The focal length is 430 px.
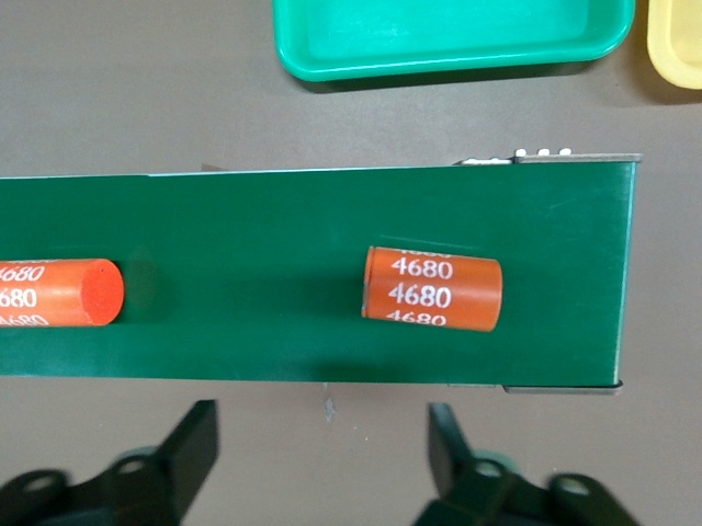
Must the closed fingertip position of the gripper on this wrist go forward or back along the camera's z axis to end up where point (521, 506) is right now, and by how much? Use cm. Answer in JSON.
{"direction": "back", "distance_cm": 6.3}

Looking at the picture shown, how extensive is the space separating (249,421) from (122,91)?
310 millimetres

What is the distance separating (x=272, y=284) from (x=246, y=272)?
2.0 centimetres

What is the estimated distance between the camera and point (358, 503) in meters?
0.396

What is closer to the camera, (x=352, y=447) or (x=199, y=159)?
(x=199, y=159)

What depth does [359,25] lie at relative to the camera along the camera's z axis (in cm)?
32.9

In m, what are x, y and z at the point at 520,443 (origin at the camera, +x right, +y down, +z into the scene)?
(0.147, 0.158, 0.373)

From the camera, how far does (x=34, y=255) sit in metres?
0.306

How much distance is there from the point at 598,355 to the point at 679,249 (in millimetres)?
130

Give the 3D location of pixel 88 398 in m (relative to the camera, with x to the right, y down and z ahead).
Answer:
(-0.254, 0.128, 0.402)

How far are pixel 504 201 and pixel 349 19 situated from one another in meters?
0.189

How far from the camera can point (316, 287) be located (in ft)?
0.957

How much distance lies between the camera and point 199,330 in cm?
30.3

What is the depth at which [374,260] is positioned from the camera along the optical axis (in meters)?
0.259

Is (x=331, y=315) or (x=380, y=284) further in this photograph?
(x=331, y=315)

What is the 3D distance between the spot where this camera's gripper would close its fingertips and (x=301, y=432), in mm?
247

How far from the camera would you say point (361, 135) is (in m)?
0.343

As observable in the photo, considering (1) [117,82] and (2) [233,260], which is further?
(1) [117,82]

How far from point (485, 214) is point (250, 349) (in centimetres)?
18.6

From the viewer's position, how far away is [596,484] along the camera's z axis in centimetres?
10.1

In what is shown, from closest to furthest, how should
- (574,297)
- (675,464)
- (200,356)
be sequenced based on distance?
(574,297) → (200,356) → (675,464)

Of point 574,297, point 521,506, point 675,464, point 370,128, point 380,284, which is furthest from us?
point 675,464

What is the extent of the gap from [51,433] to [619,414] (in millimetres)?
528

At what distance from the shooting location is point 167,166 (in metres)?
0.361

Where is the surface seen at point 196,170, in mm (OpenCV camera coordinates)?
(-133, -80, 359)

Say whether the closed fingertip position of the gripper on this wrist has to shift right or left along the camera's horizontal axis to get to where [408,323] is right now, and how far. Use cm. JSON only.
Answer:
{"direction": "right", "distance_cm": 4.8}

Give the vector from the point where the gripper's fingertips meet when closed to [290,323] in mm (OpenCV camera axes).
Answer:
(-34, -19, 133)
